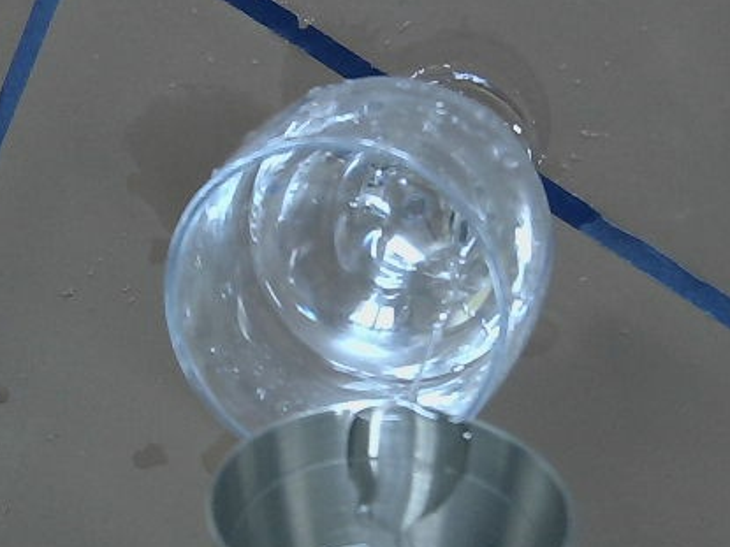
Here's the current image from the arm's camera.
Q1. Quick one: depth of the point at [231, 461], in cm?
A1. 20.5 cm

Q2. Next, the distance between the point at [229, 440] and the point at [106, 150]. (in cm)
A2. 14.5 cm

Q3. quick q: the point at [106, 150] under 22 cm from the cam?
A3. No

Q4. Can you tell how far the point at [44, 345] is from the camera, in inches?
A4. 15.4 in

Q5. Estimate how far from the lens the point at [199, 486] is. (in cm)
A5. 39.2 cm

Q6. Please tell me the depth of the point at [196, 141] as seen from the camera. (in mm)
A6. 348 mm

